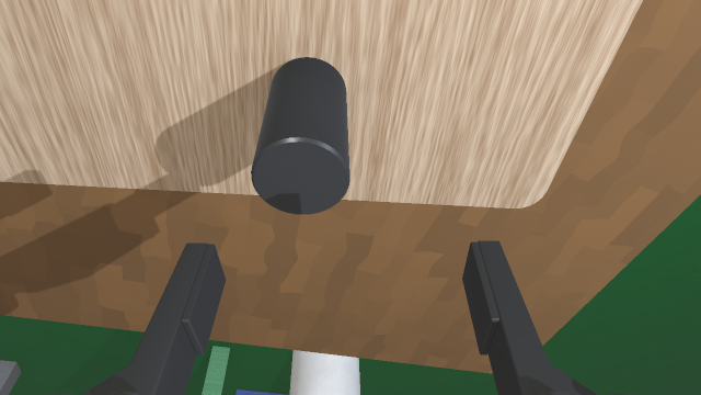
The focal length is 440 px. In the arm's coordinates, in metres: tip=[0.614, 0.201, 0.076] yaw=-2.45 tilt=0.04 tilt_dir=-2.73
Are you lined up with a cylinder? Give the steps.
Cylinder: pixel (303, 139)
Spot straight below the gripper: (339, 55)
Offset right in the image ≈ -0.016 m
Offset up in the image ≈ 0.000 m
Image right, in the arm's axes = (cos(yaw), sin(yaw)) = (cos(-2.45), sin(-2.45)) = (-0.770, -0.638)
Image up, in the arm's axes = (-sin(yaw), cos(yaw)) = (0.638, -0.770)
Move = offset right × image right + offset up × image up = -0.016 × (-0.770, -0.638) + 0.000 × (0.638, -0.770) = (0.012, 0.010) m
New position = tip + move = (0.614, 0.201) + (0.012, 0.010) = (0.626, 0.211) m
Length of the move = √(0.012² + 0.010²) = 0.016 m
Lined up (within 0.02 m)? 0.016 < 0.02, so yes
